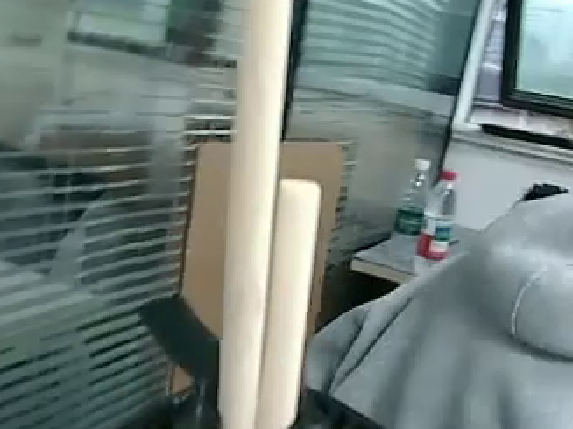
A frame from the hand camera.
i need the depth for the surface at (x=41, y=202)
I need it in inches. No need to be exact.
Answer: Depth: 35in.
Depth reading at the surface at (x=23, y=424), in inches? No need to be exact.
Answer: Maybe 36in.
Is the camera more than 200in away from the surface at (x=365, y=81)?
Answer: No
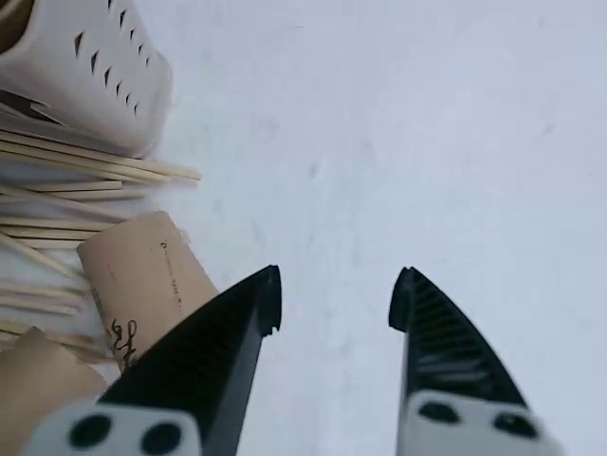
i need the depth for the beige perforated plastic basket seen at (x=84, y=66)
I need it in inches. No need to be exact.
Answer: Depth: 6in.
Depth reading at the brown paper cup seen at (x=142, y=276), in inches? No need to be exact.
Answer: Maybe 9in.
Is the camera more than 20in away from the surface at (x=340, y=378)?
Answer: No
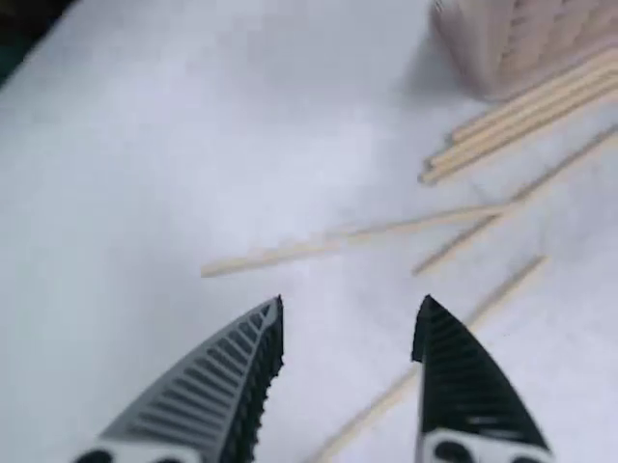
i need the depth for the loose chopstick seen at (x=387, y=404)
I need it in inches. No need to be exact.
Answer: Depth: 10in.
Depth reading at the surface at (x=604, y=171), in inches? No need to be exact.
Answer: Maybe 8in.
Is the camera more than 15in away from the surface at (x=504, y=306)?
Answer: No
